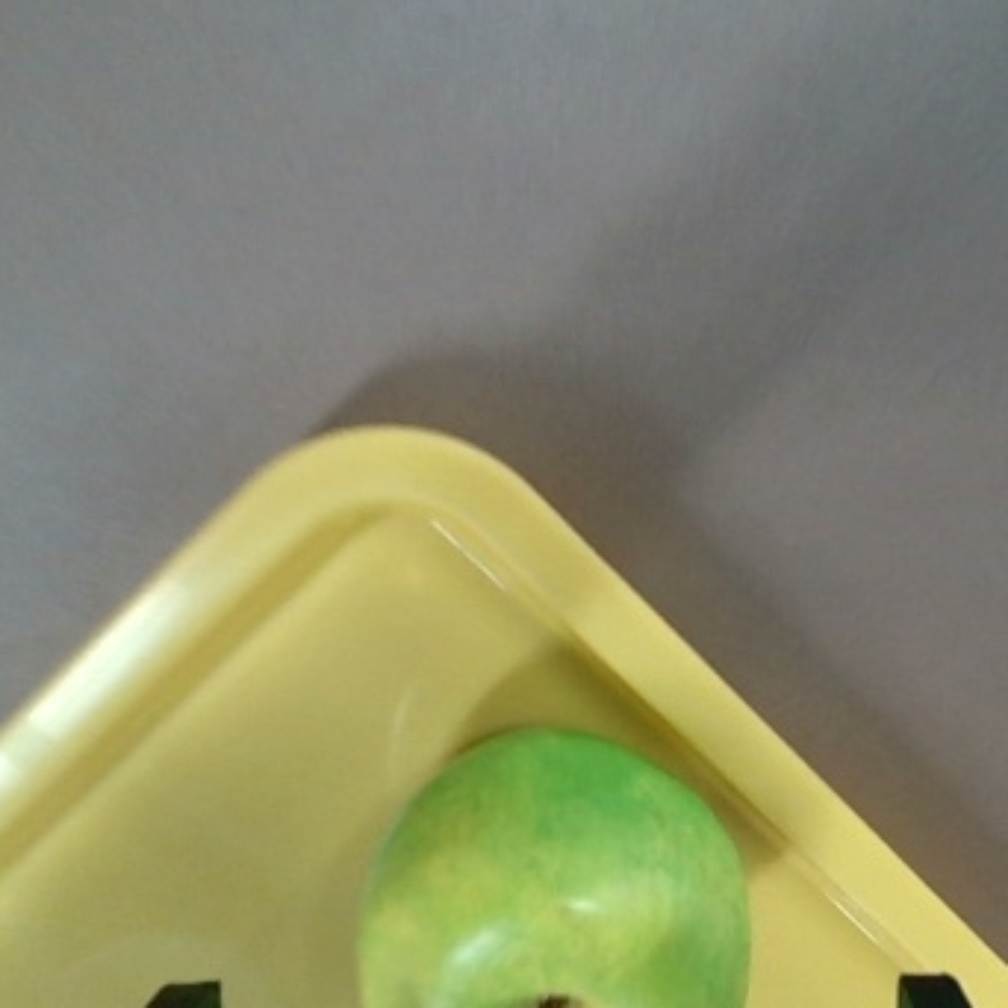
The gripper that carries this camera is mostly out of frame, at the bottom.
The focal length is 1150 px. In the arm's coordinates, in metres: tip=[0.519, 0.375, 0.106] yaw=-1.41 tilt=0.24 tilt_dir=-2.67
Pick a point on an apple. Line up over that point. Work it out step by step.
Apple: at (555, 906)
Going straight down, the gripper lands at: (555, 802)
Gap right in the picture ≈ -0.001 m
Gap up in the picture ≈ -0.012 m
Picture right, in the arm's axes = (cos(yaw), sin(yaw)) = (cos(-1.41), sin(-1.41)) = (0.160, -0.987)
Picture up, in the arm's axes = (-sin(yaw), cos(yaw)) = (0.987, 0.160)
Move = gap right × picture right + gap up × picture up = -0.001 × (0.160, -0.987) + (-0.012) × (0.987, 0.160) = (-0.012, -0.001) m
New position = tip + move = (0.519, 0.375) + (-0.012, -0.001) = (0.507, 0.374) m
Length of the move = √((-0.012)² + (-0.001)²) = 0.012 m
Lined up before moving (within 0.02 m)? 0.012 < 0.02, so yes
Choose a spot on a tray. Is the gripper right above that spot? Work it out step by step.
Tray: at (175, 817)
Going straight down, the gripper lands at: (555, 802)
Gap right in the picture ≈ -0.088 m
Gap up in the picture ≈ -0.027 m
Picture right, in the arm's axes = (cos(yaw), sin(yaw)) = (cos(-1.41), sin(-1.41)) = (0.160, -0.987)
Picture up, in the arm's axes = (-sin(yaw), cos(yaw)) = (0.987, 0.160)
Move = gap right × picture right + gap up × picture up = -0.088 × (0.160, -0.987) + (-0.027) × (0.987, 0.160) = (-0.041, 0.083) m
New position = tip + move = (0.519, 0.375) + (-0.041, 0.083) = (0.478, 0.458) m
Length of the move = √((-0.041)² + 0.083²) = 0.093 m
Lined up (within 0.02 m)? 0.093 ≥ 0.02, so no
